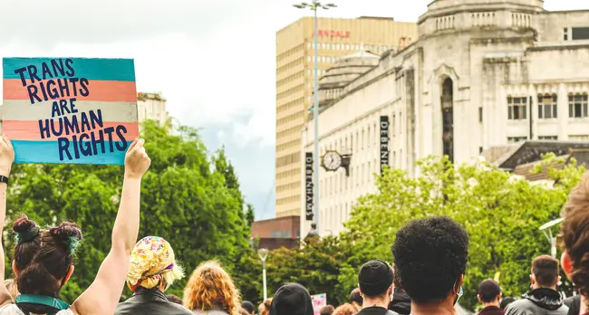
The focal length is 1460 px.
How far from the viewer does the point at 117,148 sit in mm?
6750

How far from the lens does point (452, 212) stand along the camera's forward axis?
60.9m

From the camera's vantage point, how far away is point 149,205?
61625 millimetres

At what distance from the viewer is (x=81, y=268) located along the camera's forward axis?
59578 millimetres

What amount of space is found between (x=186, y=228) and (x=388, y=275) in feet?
173

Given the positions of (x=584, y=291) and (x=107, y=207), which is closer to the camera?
(x=584, y=291)

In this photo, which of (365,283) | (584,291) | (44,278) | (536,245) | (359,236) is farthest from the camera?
(359,236)

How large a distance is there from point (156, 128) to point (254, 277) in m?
8.25

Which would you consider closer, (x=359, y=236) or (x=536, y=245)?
(x=536, y=245)

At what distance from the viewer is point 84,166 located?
63.7m

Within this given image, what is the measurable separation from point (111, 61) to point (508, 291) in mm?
48147

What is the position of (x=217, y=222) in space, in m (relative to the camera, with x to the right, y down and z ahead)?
(-3.30, 2.79, 62.90)

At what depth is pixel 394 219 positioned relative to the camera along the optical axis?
6417cm

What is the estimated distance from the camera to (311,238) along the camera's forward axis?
216 ft

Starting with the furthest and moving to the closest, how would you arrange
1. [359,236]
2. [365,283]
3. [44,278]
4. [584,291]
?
[359,236] → [365,283] → [44,278] → [584,291]

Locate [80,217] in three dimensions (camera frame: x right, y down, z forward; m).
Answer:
(-8.76, 2.46, 59.70)

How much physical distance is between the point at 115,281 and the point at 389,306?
201 inches

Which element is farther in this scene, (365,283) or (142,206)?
(142,206)

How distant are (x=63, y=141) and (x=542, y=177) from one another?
73064 mm

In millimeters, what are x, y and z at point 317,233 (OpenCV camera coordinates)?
(1094, 3626, 69128)

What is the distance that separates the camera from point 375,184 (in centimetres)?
6905

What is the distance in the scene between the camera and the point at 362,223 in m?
67.9

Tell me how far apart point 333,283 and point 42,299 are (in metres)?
57.4
